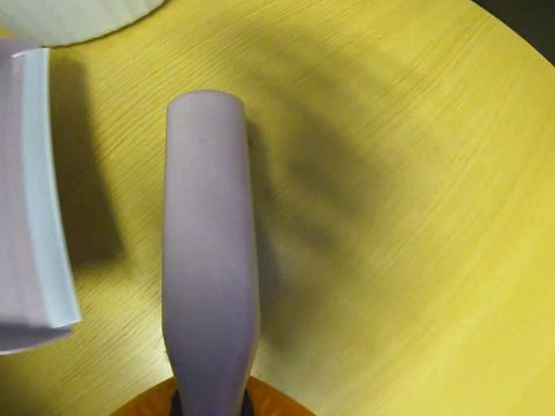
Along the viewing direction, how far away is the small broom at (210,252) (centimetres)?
9.7
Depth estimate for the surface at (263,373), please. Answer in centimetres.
15.6
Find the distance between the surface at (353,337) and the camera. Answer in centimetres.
16.1
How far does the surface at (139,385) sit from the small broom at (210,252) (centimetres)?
12.3
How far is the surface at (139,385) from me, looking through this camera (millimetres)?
155
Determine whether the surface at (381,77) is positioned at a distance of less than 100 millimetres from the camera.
No
